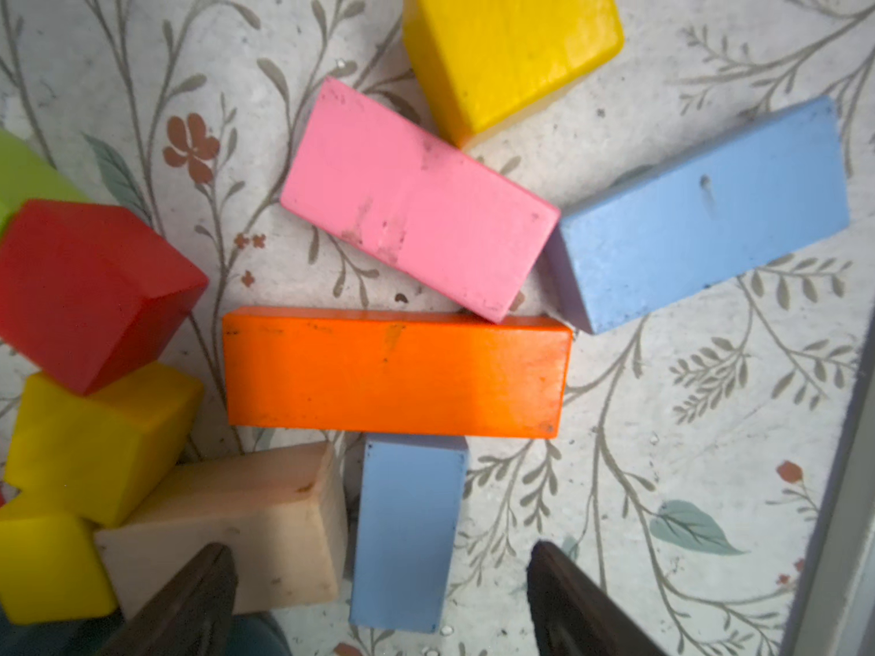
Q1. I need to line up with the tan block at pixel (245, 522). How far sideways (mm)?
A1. left 34 mm

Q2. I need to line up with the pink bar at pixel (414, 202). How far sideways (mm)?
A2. right 6 mm

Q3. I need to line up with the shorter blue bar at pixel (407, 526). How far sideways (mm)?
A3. right 5 mm

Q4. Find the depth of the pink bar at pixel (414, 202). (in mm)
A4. 91 mm

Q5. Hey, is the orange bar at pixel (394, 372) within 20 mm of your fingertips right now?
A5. no

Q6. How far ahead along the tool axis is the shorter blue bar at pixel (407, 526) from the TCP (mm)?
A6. 16 mm

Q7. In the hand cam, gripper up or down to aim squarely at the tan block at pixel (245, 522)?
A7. up

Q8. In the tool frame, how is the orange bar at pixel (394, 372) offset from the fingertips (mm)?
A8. right 1 mm / up 36 mm / forward 25 mm

